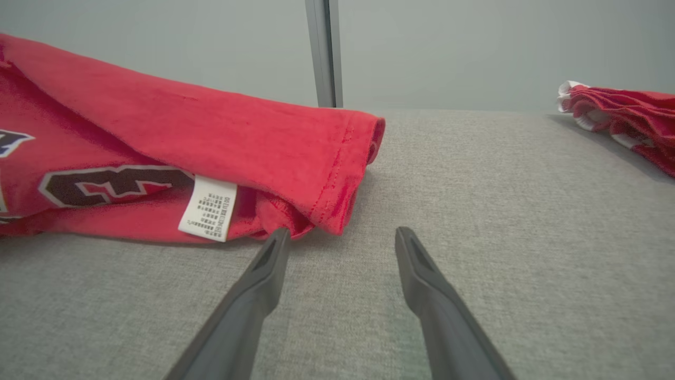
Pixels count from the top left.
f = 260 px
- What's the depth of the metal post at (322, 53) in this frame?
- Approximately 58.5 centimetres.
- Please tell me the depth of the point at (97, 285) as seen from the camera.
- Approximately 12.8 centimetres.
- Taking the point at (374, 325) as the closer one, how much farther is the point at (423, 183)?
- Approximately 6.9 centimetres.
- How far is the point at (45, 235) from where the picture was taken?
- Approximately 15.9 centimetres.
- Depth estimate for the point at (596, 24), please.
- Approximately 43.7 centimetres.
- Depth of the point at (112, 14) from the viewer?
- Approximately 59.5 centimetres.
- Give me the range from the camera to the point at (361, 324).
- Approximately 10.5 centimetres.
